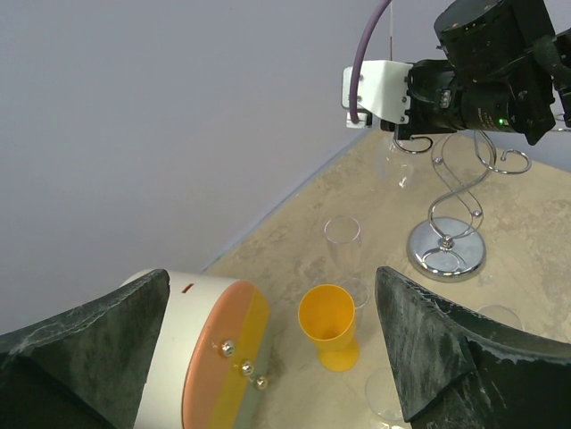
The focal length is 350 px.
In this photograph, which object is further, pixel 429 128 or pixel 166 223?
pixel 166 223

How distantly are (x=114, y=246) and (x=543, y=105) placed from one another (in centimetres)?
65.3

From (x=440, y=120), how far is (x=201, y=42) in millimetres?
422

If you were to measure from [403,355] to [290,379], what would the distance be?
54.7 centimetres

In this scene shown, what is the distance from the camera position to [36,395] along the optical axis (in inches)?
2.78

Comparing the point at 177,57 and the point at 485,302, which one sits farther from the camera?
the point at 485,302

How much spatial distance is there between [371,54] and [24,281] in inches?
35.17

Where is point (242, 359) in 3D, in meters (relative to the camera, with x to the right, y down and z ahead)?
(-0.069, 0.204, 0.497)

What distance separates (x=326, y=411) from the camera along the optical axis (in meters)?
0.56

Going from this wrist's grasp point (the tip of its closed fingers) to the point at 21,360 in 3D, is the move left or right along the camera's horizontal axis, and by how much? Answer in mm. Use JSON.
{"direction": "left", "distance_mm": 44}

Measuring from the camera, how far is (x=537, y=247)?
663mm

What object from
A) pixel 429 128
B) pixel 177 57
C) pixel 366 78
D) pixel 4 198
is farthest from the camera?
pixel 177 57

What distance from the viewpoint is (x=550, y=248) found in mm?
656

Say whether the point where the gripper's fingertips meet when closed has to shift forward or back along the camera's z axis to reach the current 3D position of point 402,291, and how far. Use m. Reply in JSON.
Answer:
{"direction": "back", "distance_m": 0.033}

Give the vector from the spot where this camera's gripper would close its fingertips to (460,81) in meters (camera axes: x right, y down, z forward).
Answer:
(0.161, -0.146, 0.159)

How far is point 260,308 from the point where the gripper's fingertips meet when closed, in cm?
42.1

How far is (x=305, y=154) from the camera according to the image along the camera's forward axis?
0.88 m

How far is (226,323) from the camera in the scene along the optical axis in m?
0.45

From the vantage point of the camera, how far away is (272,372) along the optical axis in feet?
2.03

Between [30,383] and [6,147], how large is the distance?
525mm

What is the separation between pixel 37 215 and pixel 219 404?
15.27 inches

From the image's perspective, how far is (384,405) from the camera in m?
0.55

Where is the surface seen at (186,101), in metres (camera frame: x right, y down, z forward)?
(-0.181, -0.203, 0.606)

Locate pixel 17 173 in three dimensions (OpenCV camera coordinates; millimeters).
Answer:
(-382, -61, 480)

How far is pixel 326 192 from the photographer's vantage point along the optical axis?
871 millimetres

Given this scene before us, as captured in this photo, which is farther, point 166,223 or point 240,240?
point 240,240

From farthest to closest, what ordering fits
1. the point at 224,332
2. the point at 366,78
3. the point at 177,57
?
the point at 177,57 → the point at 224,332 → the point at 366,78
